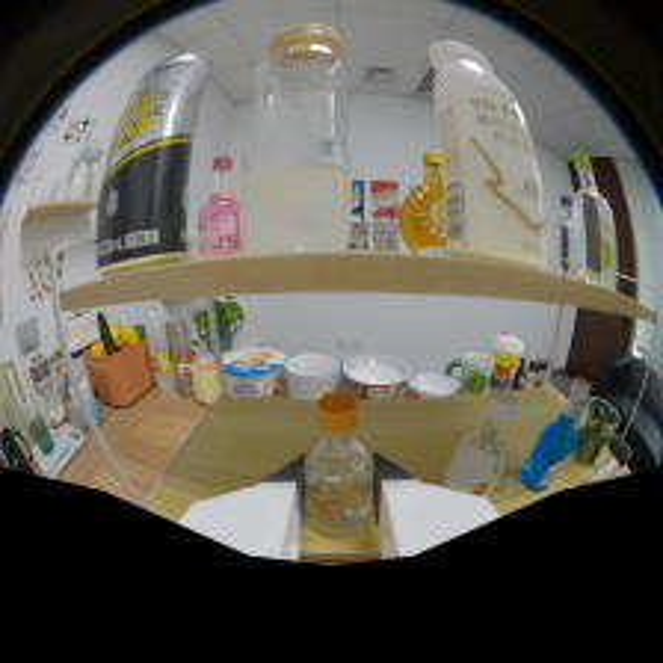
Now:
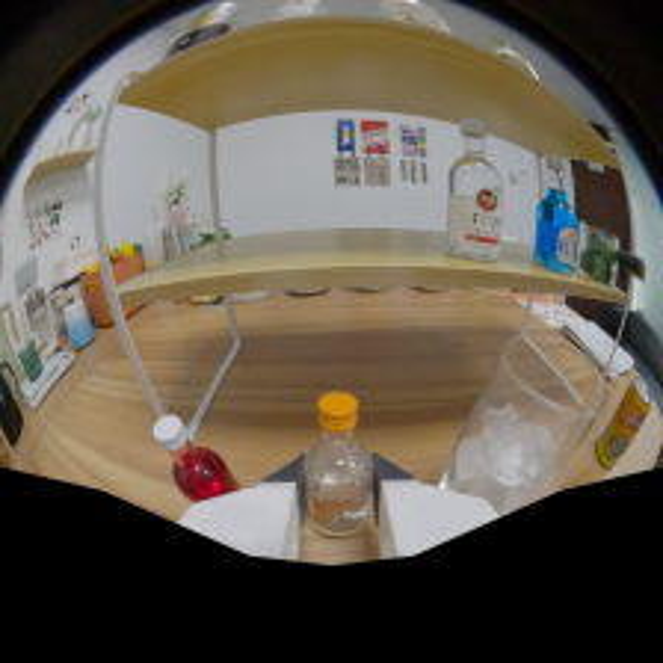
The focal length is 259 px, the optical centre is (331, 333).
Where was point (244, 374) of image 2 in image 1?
hidden
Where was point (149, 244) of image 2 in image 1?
[153, 333]
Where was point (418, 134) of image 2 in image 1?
hidden
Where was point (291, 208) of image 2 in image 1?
hidden
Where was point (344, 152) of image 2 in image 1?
[353, 216]
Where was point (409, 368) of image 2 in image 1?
hidden
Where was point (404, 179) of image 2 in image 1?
hidden
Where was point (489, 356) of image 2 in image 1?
hidden
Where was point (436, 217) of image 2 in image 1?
hidden
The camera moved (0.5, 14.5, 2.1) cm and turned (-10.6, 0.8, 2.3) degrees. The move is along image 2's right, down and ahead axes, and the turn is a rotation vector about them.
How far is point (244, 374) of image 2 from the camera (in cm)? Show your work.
Same point in image 1: hidden, so can't triangulate
Depth ≈ 30.9 cm
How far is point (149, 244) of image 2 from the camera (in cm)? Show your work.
Same point in image 1: (153, 333)
Lens distortion: too large to triangulate
Depth ≈ 49.8 cm
